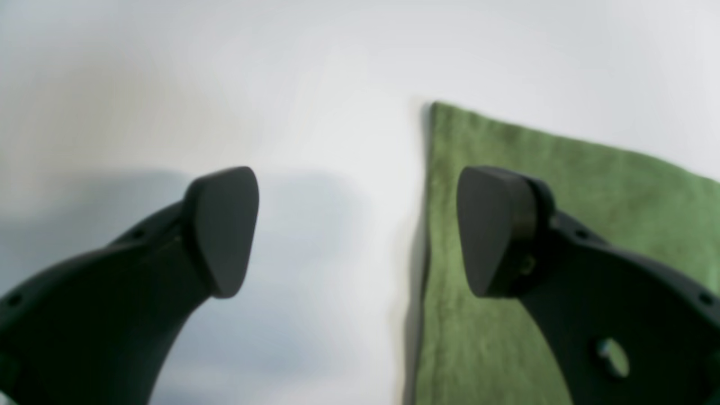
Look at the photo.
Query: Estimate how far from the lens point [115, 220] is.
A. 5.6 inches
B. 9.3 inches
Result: A.
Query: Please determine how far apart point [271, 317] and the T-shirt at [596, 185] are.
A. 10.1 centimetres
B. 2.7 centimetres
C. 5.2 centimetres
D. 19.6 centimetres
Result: D.
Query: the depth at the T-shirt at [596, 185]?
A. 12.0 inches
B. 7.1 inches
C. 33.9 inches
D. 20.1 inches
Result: B.
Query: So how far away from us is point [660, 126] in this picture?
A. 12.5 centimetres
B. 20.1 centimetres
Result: B.
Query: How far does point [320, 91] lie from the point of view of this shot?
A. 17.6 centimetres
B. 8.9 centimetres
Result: A.
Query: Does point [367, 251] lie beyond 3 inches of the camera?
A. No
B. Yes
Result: B.
